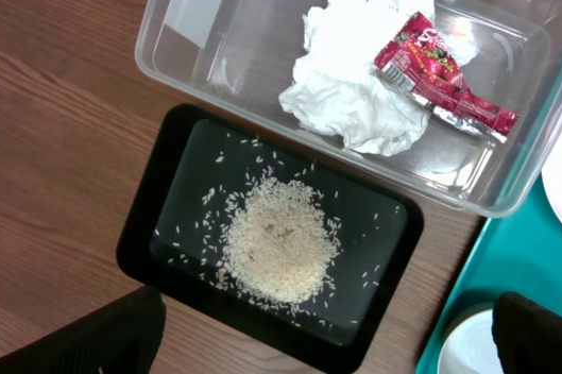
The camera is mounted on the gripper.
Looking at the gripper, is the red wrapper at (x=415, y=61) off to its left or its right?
Looks like right.

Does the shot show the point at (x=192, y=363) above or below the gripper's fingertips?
In the shot, the point at (x=192, y=363) is below the gripper's fingertips.

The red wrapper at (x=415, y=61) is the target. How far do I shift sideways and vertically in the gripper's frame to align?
You'd move 0.077 m to the right and 0.035 m up.

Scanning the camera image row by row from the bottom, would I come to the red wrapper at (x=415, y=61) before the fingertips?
No.

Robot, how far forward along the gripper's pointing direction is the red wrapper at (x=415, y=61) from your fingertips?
About 0.260 m, forward only.

